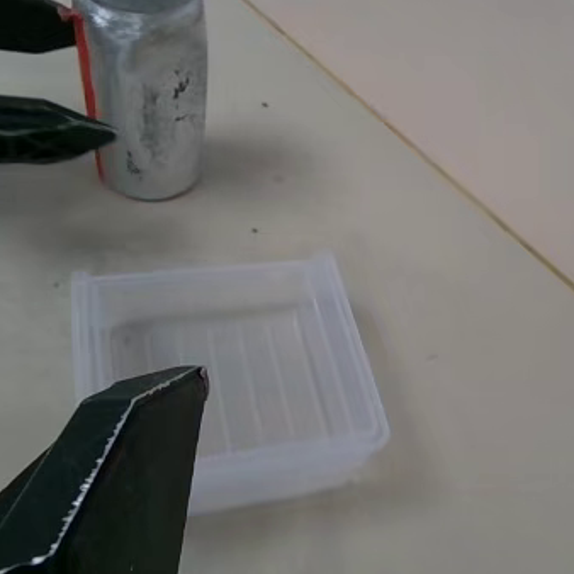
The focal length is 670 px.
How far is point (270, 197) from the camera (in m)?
0.354
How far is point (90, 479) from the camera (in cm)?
6.4
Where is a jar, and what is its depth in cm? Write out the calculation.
Position in the image: (141, 41)
Opposite edges: (82, 68), (206, 57)
Size in pixels = √((206 − 82)² + (68 − 57)²) = 124 px
True size ≈ 5.2 cm
Distance = focal length × true size ÷ size in pixels = 670 × 5.2 ÷ 124 = 28.1 cm
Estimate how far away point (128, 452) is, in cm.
7.0
